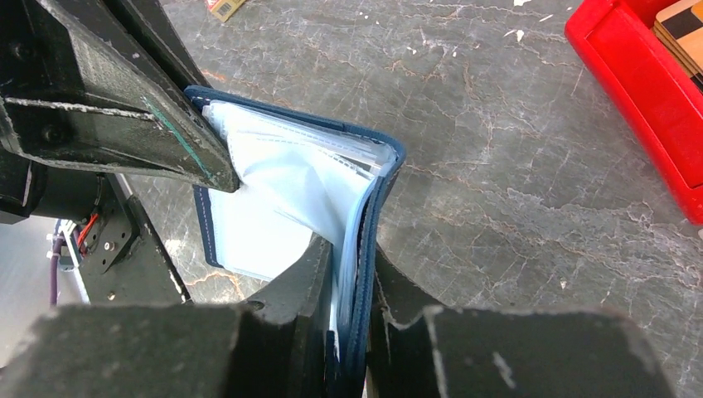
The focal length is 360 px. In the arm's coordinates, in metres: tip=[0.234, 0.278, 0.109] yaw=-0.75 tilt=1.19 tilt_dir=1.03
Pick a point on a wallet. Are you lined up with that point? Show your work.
Wallet: pixel (313, 188)
Spot straight below the gripper: (345, 240)
Offset right in the image ≈ 0.006 m (as if seen from straight overhead; perspective puts the point's pixel left of the landing spot)
Offset up in the image ≈ 0.013 m
Image right, in the arm's axes = (cos(yaw), sin(yaw)) = (cos(-0.75), sin(-0.75)) = (0.732, -0.682)
Image up, in the arm's axes = (-sin(yaw), cos(yaw)) = (0.682, 0.732)
Move = offset right · image right + offset up · image up = 0.006 · (0.732, -0.682) + 0.013 · (0.682, 0.732) = (0.013, 0.005) m
New position = tip + move = (0.234, 0.278) + (0.013, 0.005) = (0.247, 0.283) m
Distance to move = √(0.013² + 0.005²) = 0.014 m
Lined up (within 0.02 m)? 0.014 < 0.02, so yes
